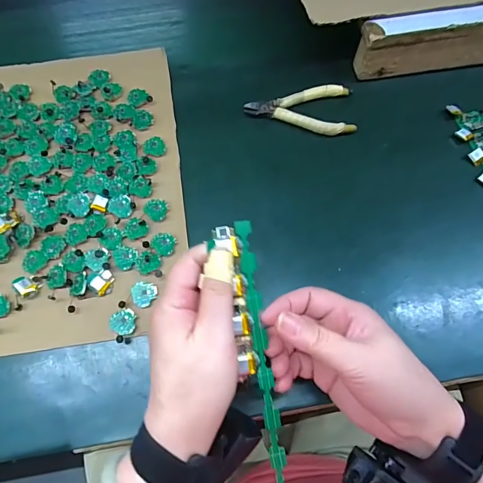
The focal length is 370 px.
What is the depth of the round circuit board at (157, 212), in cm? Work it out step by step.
Opposite edges: (143, 210), (168, 210)
Actual size across the line of sight ≈ 2.6 cm
Size in pixels = 168 − 143 = 25 px
Distance from the camera = focal length × actual size / size in pixels = 370 × 2.6 / 25 = 38.5 cm
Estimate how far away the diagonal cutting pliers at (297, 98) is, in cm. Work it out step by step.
Opposite edges: (243, 109), (350, 91)
Actual size across the line of sight ≈ 12.5 cm
Size in pixels = √((350 − 243)² + (109 − 91)²) = 109 px
Distance from the camera = focal length × actual size / size in pixels = 370 × 12.5 / 109 = 42.4 cm
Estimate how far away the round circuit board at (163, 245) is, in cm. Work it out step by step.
Opposite edges: (150, 244), (176, 244)
Actual size across the line of sight ≈ 2.7 cm
Size in pixels = 176 − 150 = 26 px
Distance from the camera = focal length × actual size / size in pixels = 370 × 2.7 / 26 = 38.4 cm
